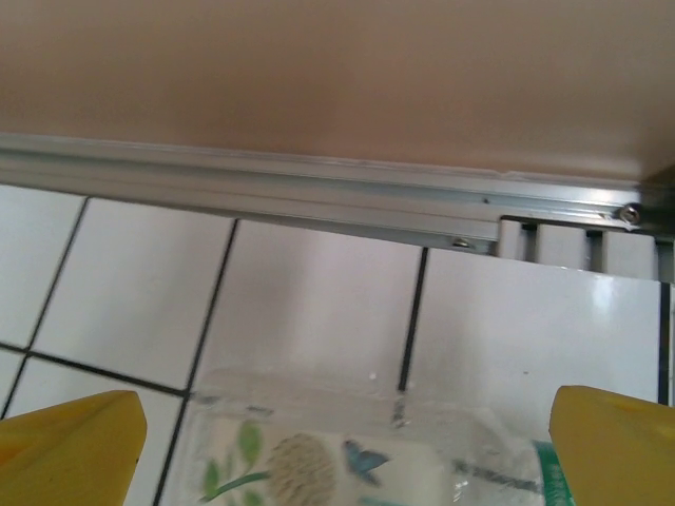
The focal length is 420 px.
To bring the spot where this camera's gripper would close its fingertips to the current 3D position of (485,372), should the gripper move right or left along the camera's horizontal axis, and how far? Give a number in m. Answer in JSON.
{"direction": "right", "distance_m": 0.061}

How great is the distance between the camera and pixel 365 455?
12.4cm

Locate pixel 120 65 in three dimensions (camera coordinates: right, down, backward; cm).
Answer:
(-11.3, -10.0, -21.6)

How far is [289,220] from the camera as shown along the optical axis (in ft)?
0.730

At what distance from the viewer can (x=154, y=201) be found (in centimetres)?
24.1

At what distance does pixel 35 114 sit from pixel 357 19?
23.4 cm

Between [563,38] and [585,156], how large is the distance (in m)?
0.077

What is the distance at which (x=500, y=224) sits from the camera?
20.6 cm

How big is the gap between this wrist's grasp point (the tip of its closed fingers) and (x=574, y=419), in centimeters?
4.7

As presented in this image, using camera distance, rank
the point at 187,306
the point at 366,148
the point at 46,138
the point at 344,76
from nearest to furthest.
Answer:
the point at 344,76
the point at 187,306
the point at 366,148
the point at 46,138

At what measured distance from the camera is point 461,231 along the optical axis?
207mm

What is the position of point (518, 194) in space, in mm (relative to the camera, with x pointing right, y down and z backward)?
(92, -32, -212)

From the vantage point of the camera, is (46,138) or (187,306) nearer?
(187,306)

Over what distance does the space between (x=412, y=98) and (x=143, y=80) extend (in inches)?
5.71

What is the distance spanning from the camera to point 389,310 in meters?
0.192

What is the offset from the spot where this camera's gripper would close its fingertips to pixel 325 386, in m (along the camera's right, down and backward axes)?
(-0.007, 0.024, -0.095)

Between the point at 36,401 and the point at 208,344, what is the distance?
99 millimetres

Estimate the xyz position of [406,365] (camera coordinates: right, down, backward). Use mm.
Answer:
(31, 48, -184)

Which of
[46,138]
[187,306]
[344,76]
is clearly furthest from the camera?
[46,138]

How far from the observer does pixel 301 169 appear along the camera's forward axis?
232 millimetres

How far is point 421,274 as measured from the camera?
0.194 metres

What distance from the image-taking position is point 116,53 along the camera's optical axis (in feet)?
0.682

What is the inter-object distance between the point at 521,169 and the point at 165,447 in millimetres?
227

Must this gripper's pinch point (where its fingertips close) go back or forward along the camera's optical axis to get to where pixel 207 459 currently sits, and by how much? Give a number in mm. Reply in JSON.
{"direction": "forward", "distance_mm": 41}

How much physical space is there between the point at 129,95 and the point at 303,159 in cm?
10.8
